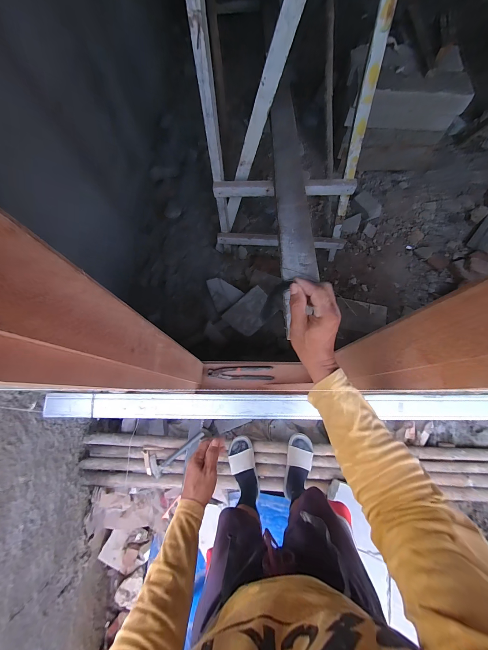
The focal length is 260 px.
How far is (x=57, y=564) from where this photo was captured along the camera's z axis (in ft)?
3.49

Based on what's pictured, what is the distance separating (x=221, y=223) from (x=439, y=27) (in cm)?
153.0

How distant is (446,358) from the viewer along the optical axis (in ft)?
0.97

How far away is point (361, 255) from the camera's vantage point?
161.1 centimetres

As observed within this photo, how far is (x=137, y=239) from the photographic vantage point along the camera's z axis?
1.61m

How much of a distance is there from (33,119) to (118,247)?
644mm

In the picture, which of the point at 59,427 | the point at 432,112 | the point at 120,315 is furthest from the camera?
the point at 432,112

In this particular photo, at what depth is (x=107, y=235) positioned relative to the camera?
1.52 m

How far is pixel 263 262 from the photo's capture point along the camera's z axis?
5.210 ft

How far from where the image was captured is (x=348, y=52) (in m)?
1.29

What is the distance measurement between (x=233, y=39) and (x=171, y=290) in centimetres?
188.0

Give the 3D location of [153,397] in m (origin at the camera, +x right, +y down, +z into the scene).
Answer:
(-0.277, 0.220, 0.804)

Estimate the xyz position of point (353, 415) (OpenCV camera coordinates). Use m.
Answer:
(0.141, 0.115, 0.336)

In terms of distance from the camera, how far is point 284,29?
66.4 centimetres

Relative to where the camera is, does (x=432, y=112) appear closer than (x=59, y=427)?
No

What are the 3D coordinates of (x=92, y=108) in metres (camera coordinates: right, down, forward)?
(-0.758, -1.082, 1.274)

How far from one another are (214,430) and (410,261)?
155.8 cm

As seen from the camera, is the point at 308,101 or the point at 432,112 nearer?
the point at 432,112

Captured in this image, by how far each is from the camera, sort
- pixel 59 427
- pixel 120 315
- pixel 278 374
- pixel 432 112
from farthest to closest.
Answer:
pixel 432 112 → pixel 59 427 → pixel 278 374 → pixel 120 315

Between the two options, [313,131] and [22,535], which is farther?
[313,131]

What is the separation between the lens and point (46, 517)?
99.7 cm

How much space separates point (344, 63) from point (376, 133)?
397 mm

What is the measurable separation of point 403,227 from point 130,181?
176.1 cm
